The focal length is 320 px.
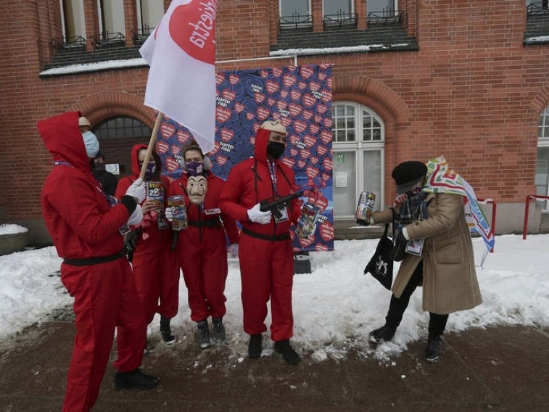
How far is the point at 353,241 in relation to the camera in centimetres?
667

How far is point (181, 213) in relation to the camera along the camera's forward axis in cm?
269

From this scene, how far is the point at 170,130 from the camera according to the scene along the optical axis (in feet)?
17.2

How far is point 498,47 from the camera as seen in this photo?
6.29 metres

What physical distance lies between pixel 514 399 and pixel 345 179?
5.33 m

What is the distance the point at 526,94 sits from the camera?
6.37 m

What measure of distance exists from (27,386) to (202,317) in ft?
4.79

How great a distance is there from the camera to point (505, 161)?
655cm

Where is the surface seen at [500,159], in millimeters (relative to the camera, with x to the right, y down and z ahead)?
(4622, -944, 6548)

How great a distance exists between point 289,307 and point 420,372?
1.19 m

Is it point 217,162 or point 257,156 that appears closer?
point 257,156

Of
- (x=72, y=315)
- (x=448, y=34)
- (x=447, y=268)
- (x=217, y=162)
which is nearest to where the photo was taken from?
(x=447, y=268)

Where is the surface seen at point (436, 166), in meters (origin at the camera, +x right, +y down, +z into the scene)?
(1.31, -0.32, 2.59)

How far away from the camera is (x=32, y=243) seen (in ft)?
24.4

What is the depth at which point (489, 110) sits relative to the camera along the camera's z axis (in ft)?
21.1

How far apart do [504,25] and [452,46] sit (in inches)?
40.2

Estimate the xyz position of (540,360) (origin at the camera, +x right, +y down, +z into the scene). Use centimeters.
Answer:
(231, 134, 278)

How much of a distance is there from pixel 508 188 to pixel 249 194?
20.8 ft

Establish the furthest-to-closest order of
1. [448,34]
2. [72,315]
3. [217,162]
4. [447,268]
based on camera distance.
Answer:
[448,34]
[217,162]
[72,315]
[447,268]

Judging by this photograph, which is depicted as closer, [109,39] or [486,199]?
[486,199]

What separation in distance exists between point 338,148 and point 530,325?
4740mm

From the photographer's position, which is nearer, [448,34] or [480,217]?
[480,217]

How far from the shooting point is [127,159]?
7.39m
